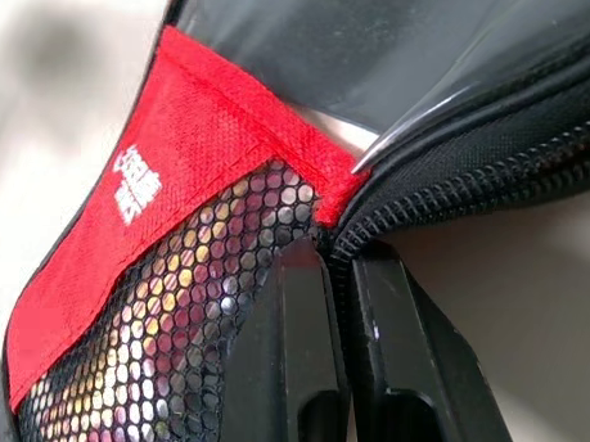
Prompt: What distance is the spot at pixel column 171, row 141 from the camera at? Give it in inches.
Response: 5.1 in, roughly.

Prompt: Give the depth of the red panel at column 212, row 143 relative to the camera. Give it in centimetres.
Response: The depth is 12.1 cm.

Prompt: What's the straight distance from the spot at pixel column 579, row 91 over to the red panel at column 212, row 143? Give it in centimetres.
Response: Somewhere around 7.8 cm.

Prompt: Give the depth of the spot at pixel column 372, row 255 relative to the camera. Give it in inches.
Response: Close to 3.2 in.

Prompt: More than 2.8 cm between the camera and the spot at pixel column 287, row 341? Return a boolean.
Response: True

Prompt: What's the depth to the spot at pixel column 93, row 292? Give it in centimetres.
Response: About 14.0 cm.

